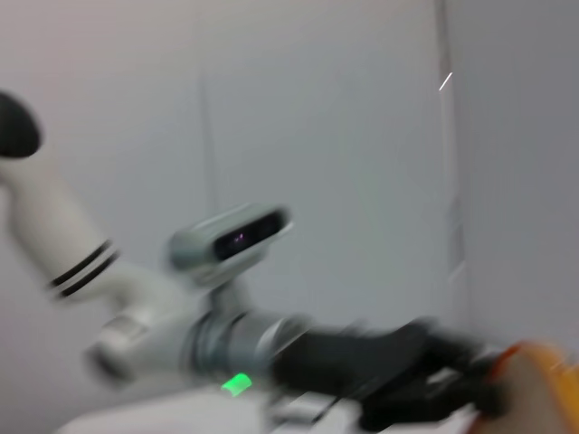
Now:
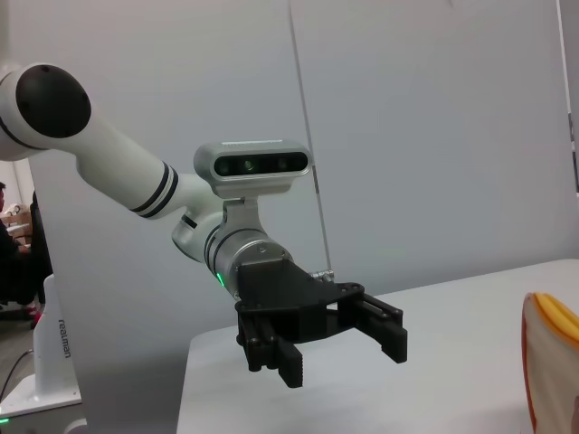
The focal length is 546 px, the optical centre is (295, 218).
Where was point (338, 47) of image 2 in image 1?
[240, 129]
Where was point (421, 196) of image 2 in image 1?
[314, 273]
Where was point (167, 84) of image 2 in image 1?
[64, 151]
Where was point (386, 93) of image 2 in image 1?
[284, 174]
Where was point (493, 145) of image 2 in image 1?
[381, 227]
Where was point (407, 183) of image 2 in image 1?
[302, 260]
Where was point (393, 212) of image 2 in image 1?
[287, 287]
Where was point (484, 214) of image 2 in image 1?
[372, 292]
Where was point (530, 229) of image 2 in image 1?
[413, 307]
